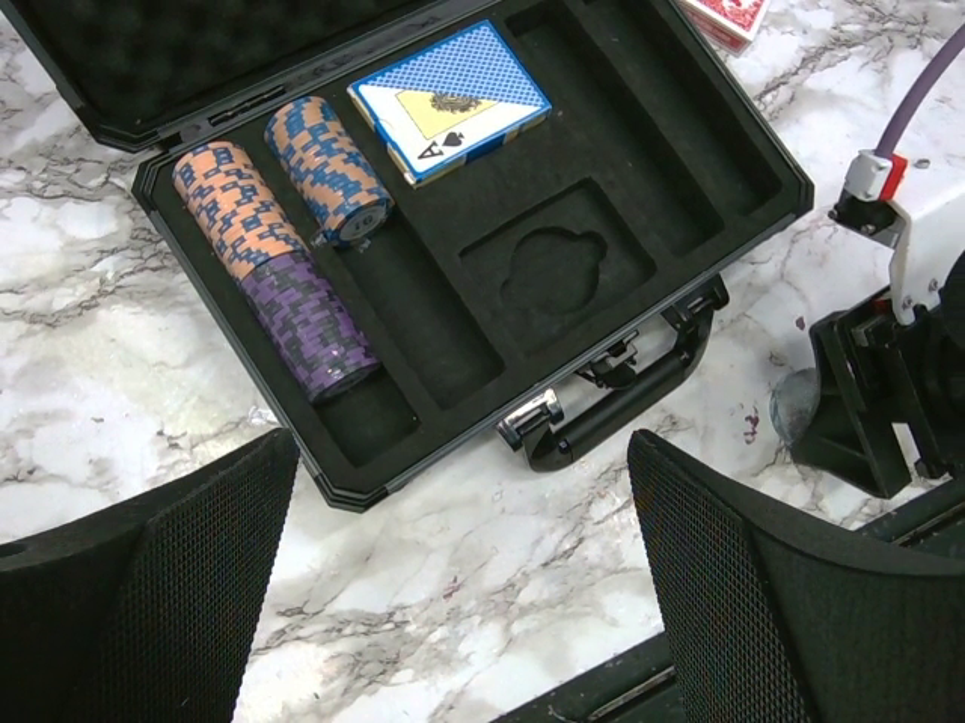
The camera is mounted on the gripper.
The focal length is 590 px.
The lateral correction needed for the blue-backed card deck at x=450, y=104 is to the left.
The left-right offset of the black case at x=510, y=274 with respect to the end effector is 20 mm right.
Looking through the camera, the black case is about 329 mm away.
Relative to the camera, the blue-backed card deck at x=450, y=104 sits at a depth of 316 mm.
